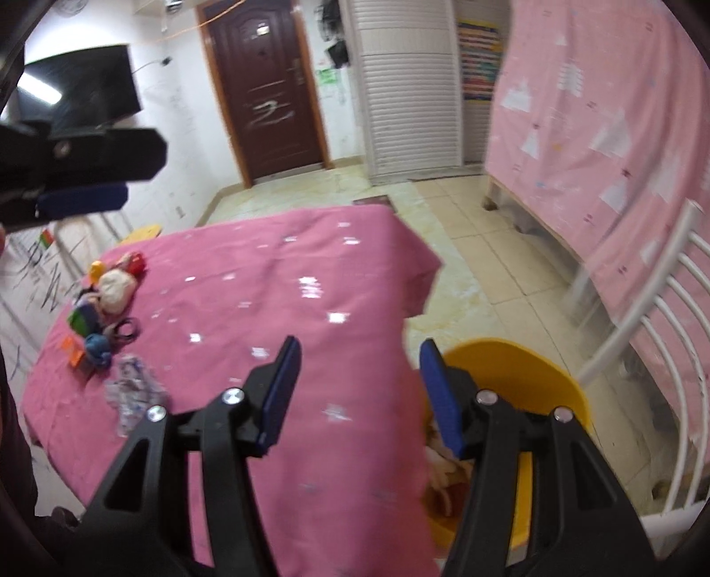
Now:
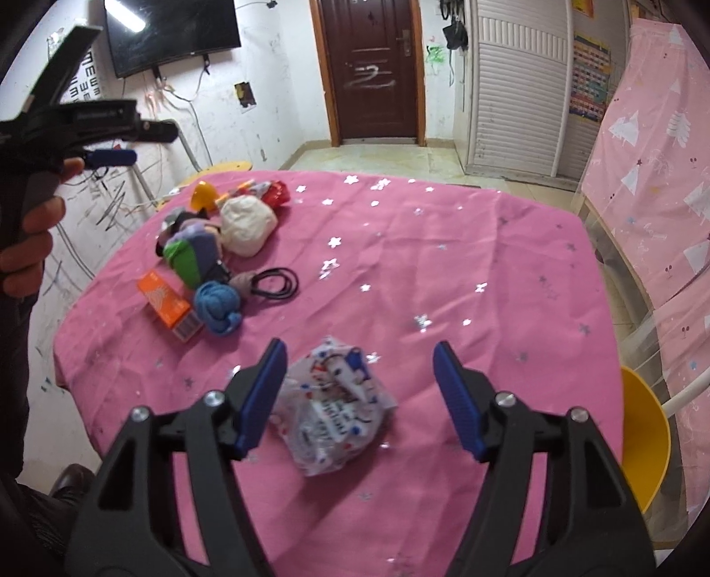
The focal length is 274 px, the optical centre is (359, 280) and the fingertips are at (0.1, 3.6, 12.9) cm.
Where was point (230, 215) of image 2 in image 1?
[103, 287]
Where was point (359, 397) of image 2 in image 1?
[138, 387]
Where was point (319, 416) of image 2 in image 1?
[123, 400]
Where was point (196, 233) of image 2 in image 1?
[82, 303]
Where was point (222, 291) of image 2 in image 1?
[97, 339]
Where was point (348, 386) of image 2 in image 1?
[133, 381]
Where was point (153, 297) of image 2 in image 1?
[69, 352]
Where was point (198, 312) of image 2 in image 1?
[88, 355]
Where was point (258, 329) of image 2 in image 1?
[119, 360]
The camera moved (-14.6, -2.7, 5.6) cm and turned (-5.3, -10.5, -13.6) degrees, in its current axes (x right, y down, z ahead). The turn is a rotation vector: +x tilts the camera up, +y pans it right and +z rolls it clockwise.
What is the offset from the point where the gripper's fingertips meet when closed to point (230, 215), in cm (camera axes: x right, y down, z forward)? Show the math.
Same point in image 1: (103, 287)
Lens distortion: too large to triangulate
Depth by eye ≈ 21.8 cm
Right of the camera ≈ -11.4 cm
Down from the camera ≈ -5.7 cm
Offset = (right, down, depth) - fingertips = (-11.4, -5.7, 21.8) - (0.1, 3.6, 12.9) = (-11.5, -9.3, 8.9) cm
Between the fingers? no
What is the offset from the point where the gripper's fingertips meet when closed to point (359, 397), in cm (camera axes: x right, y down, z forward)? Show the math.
Same point in image 1: (138, 387)
Lens distortion: too large to triangulate
Depth by eye ≈ 11.8 cm
Right of the camera ≈ 0.0 cm
Down from the camera ≈ 5.4 cm
Offset = (right, down, depth) - fingertips = (0.0, 5.4, 11.8) - (0.1, 3.6, 12.9) = (-0.1, 1.8, -1.1) cm
Between the fingers? maybe
